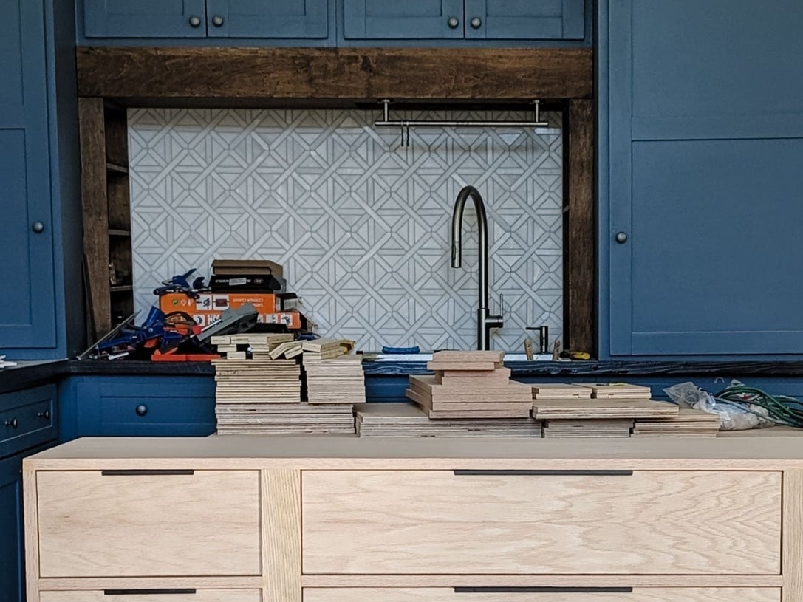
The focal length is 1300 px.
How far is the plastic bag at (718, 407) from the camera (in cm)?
295.5
